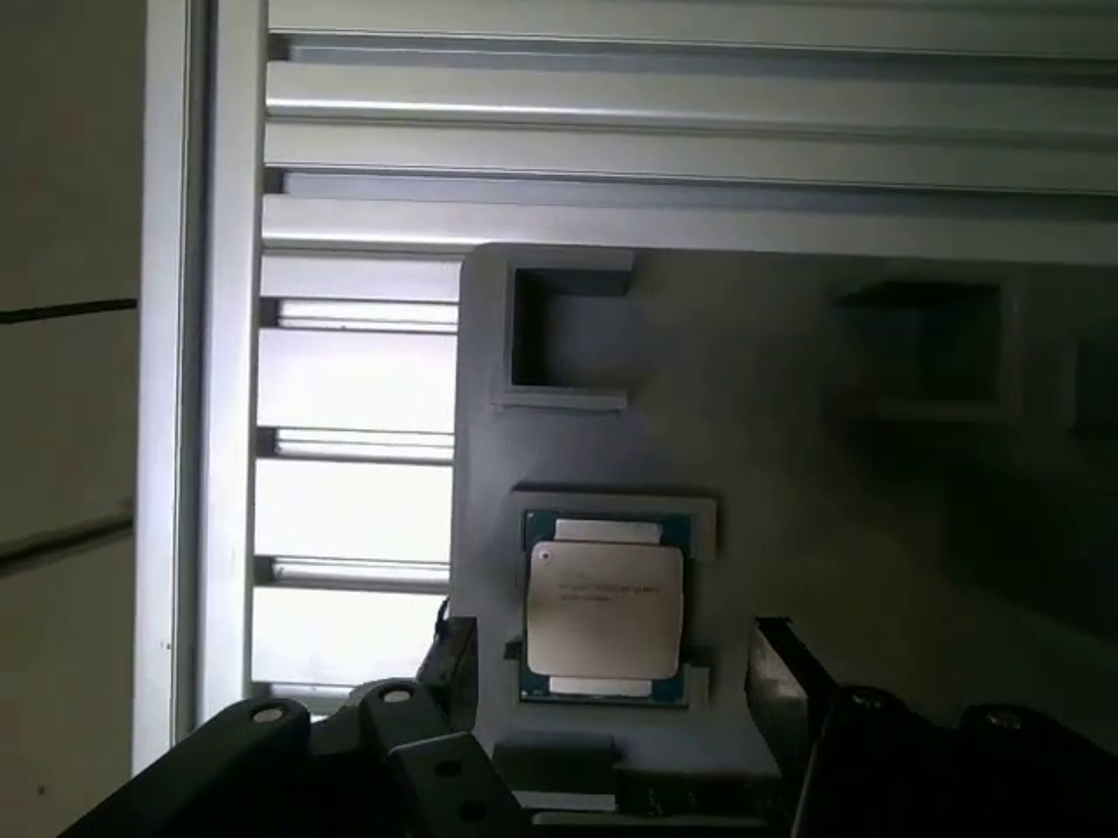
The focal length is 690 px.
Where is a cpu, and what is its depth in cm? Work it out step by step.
Pixel: (603, 608)
Edges: (601, 700), (608, 521)
Size in pixels = sqrt((608 - 601)**2 + (700 - 521)**2) = 179 px
True size ~ 5.1 cm
Depth = focal length * true size / size in pixels = 690 * 5.1 / 179 = 19.7 cm
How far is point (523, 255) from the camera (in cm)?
16.4
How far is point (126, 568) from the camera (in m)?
1.048
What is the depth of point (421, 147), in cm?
20.6
